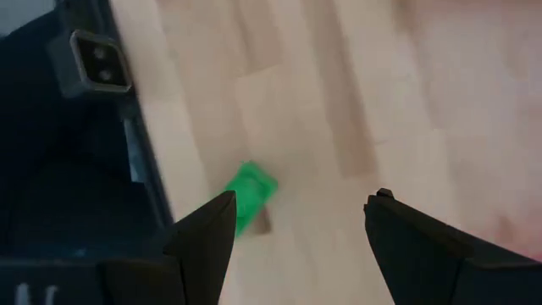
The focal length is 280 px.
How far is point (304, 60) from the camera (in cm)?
21.0
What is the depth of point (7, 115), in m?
0.297
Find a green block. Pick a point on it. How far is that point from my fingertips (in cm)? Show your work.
Where the fingertips would meet: pixel (298, 200), depth ≈ 10.9 cm
Green block: pixel (255, 185), depth ≈ 20.8 cm
Forward = object depth - fingertip depth = 20.8 - 10.9 = 9.9 cm
Right of the fingertips ≈ -2.3 cm
Down from the fingertips ≈ 0.6 cm
Total distance = sqrt(forward^2 + right^2 + down^2) = sqrt(9.9^2 + (-2.3)^2 + 0.6^2) = 10.2 cm
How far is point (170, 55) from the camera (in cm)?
23.8
